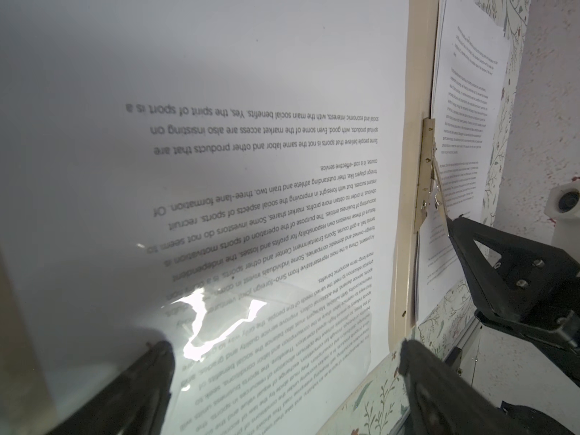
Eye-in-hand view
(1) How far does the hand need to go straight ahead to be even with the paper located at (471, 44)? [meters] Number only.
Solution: 0.241
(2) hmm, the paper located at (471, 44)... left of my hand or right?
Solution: right
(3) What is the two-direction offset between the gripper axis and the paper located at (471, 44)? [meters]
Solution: 0.195 right; 0.124 up
